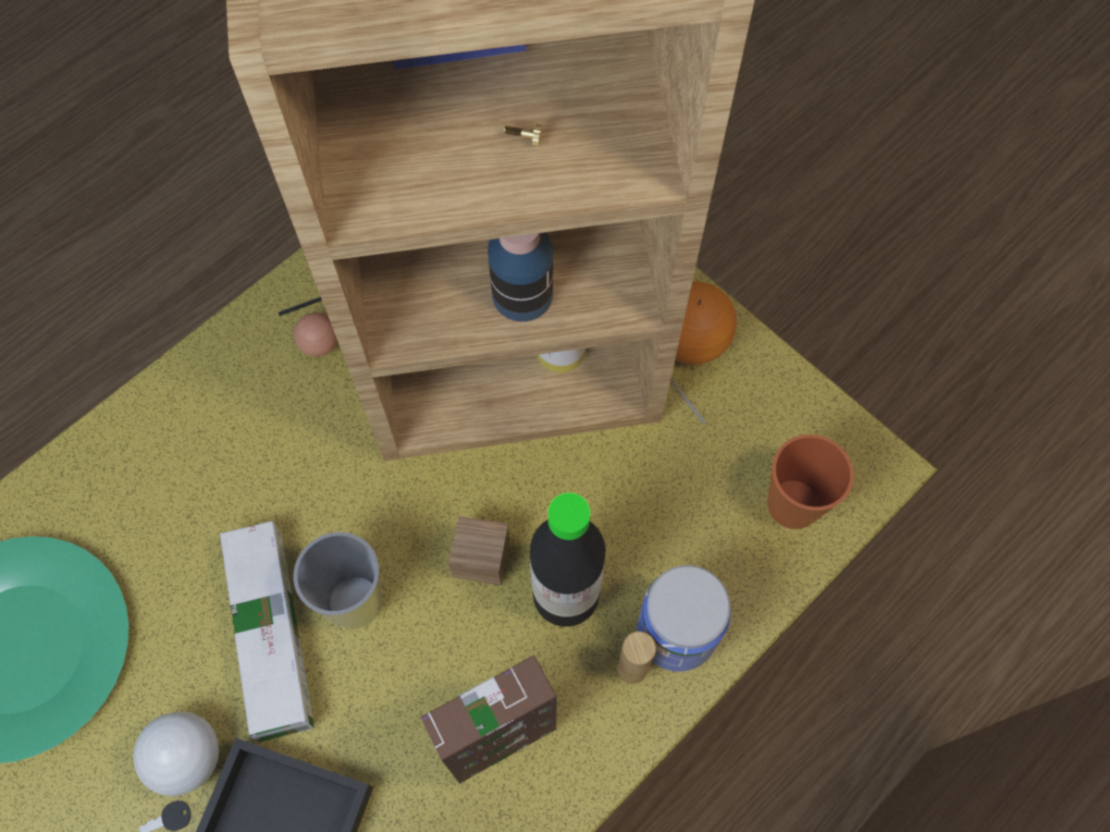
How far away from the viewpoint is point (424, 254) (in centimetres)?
93.7

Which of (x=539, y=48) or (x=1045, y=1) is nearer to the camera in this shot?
(x=539, y=48)

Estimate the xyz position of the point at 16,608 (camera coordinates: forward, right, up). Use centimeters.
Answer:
(101.5, -48.0, -17.2)

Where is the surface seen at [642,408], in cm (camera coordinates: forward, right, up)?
(107.9, 8.3, 0.7)

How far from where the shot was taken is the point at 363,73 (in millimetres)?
785

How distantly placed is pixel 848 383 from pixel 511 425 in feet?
3.224

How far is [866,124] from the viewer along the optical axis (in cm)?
210.6

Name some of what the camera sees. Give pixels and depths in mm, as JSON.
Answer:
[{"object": "ball", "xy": [176, 753], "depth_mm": 906}]

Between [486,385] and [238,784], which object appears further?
[486,385]

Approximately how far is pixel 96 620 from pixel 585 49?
645mm

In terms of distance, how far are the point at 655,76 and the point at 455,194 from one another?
0.166m

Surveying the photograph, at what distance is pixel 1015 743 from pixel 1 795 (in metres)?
0.997

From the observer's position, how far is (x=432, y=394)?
3.560ft

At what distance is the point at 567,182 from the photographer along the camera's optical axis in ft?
2.460

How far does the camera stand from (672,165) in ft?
2.477

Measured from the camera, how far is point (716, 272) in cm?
198.1

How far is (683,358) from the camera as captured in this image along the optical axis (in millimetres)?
1077

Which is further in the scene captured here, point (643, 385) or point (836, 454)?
point (643, 385)
